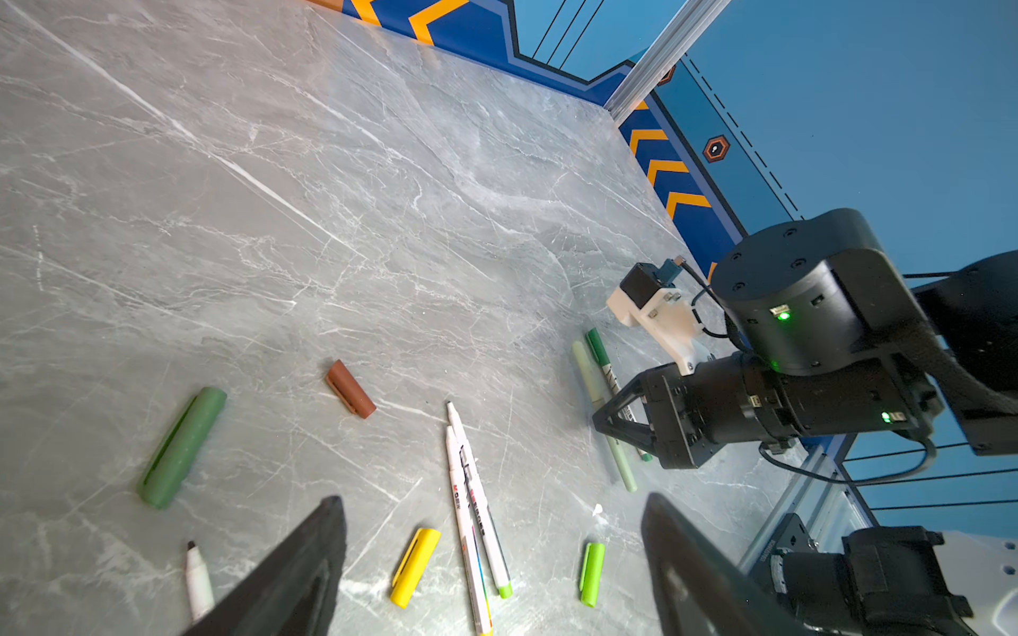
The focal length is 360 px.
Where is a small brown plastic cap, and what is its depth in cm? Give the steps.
Pixel: (341, 380)
Opposite edges: (330, 367), (368, 415)
Size in the image = sqrt((368 - 330)^2 + (415 - 367)^2) = 61 px
Real size ≈ 4.0 cm
Depth = focal length * real size / size in the image = 360 * 4.0 / 61 = 23.6 cm
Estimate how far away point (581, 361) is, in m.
0.390
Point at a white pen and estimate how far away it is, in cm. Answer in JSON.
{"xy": [489, 535], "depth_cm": 25.3}
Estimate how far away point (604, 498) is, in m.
0.329
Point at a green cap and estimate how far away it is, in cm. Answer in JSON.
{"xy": [595, 548], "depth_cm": 29.2}
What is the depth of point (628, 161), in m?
0.699
